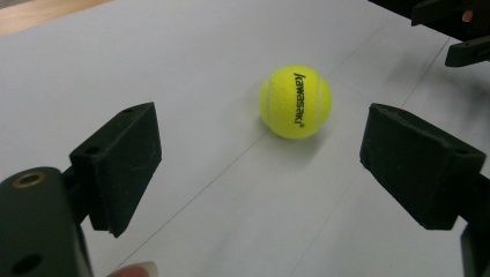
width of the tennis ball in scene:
6 centimeters
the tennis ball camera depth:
20 centimeters
